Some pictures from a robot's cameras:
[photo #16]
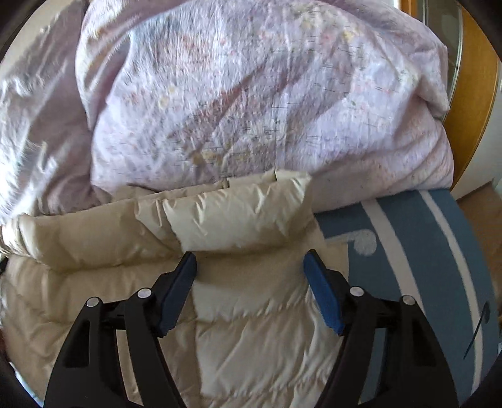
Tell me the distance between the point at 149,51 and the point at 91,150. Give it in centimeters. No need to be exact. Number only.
17
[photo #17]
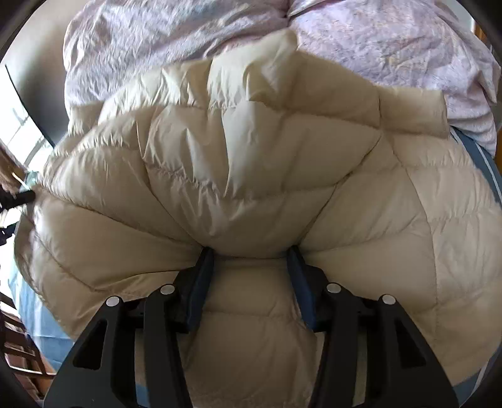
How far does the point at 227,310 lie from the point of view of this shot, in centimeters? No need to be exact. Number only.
9
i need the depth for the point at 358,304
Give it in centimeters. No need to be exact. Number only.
6
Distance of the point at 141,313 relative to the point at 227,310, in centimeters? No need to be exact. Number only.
4
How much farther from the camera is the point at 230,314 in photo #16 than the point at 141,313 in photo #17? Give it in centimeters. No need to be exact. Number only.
5
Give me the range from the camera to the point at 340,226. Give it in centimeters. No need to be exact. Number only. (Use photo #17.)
10
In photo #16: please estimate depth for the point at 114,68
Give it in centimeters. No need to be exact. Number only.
11
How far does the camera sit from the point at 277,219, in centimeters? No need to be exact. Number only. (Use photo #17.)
10
